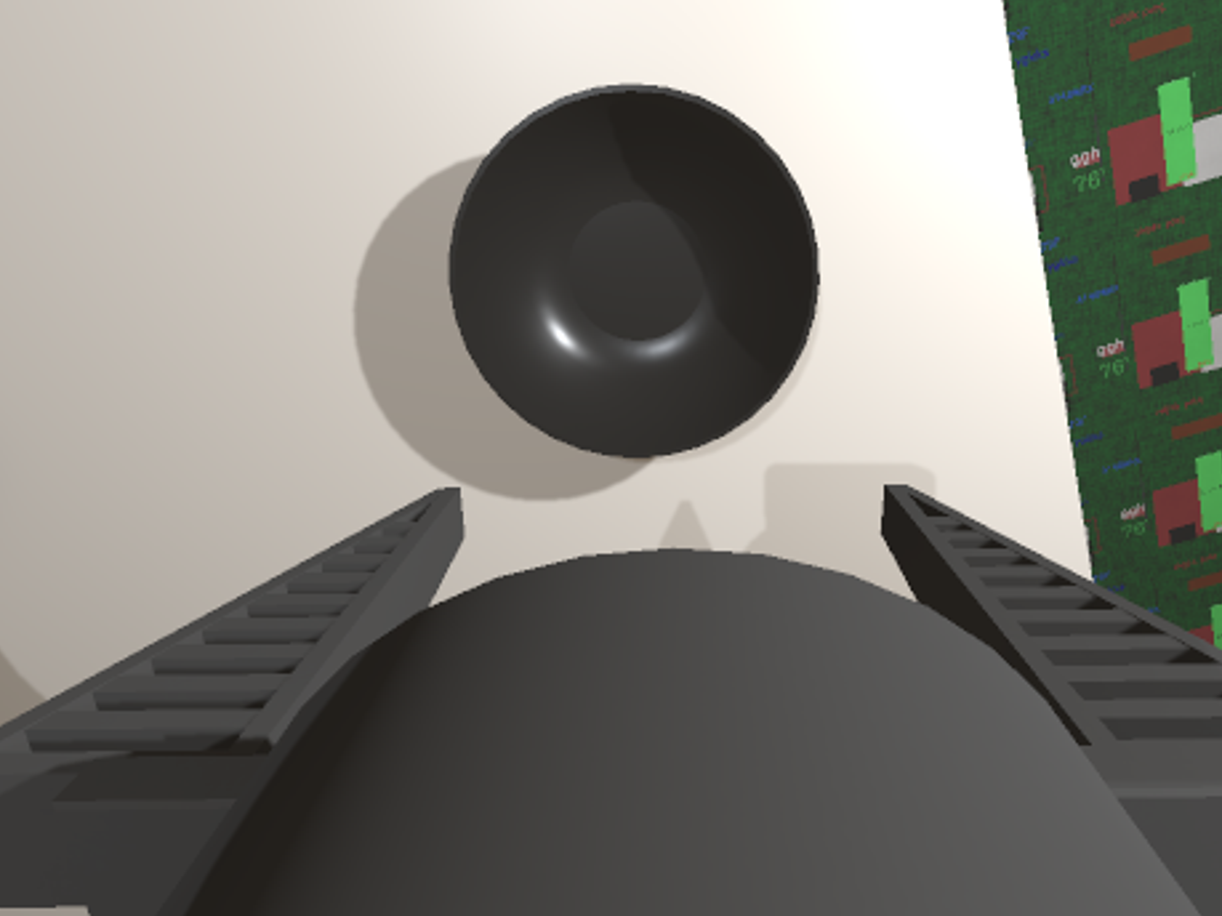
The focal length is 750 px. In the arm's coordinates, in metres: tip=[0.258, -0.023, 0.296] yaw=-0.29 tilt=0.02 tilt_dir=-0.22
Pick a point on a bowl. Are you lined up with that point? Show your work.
Bowl: at (634, 270)
Where the gripper would land: (659, 292)
Offset right in the image ≈ -0.014 m
Offset up in the image ≈ 0.012 m
Image right, in the arm's axes = (cos(yaw), sin(yaw)) = (cos(-0.29), sin(-0.29)) = (0.958, -0.286)
Image up, in the arm's axes = (-sin(yaw), cos(yaw)) = (0.286, 0.958)
Move = offset right * image right + offset up * image up = -0.014 * (0.958, -0.286) + 0.012 * (0.286, 0.958) = (-0.010, 0.015) m
New position = tip + move = (0.258, -0.023) + (-0.010, 0.015) = (0.248, -0.008) m
Length of the move = sqrt((-0.010)^2 + 0.015^2) = 0.018 m
Lined up (within 0.02 m)? 0.018 < 0.02, so yes
